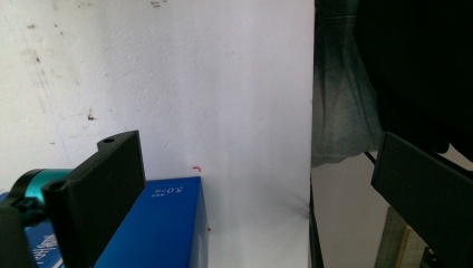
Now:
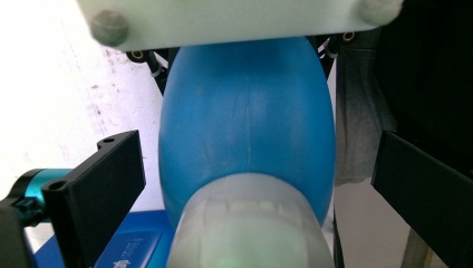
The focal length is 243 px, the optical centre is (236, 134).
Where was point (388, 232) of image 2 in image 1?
[364, 230]
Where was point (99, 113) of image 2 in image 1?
[38, 61]
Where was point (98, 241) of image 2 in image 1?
on the gripper
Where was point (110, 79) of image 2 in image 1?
[52, 18]
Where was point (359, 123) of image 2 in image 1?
[338, 96]
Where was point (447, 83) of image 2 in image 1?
[429, 40]
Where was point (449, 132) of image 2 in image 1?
[430, 95]
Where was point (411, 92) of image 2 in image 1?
[391, 54]
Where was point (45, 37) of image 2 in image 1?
out of view
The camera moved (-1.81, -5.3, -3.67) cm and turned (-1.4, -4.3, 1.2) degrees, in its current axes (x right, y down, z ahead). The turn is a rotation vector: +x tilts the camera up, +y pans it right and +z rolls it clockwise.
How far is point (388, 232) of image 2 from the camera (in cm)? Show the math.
Match in image 1: (364, 230)
Lens distortion: small
Without the rotation = (364, 230) rotated by (1.4, 4.3, -1.2) degrees = (389, 224)
Disparity in y = 224 - 232 = -8 px, too small to triangulate
Estimated depth ≈ 118.2 cm
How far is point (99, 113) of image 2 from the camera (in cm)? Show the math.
Match in image 1: (38, 61)
Lens distortion: small
Without the rotation = (38, 61) rotated by (1.4, 4.3, -1.2) degrees = (64, 63)
Disparity in y = 63 - 113 = -50 px
Pixels from centre = 63 - 134 = -71 px
Depth = (focal length × move down - pixels from centre × move ahead) / disparity = (243 × (-5.3) - (-71) × (-3.67)) / (-50) = (-1287.9 - 260.57) / (-50) = -1548.47 / (-50) = 31.0 cm
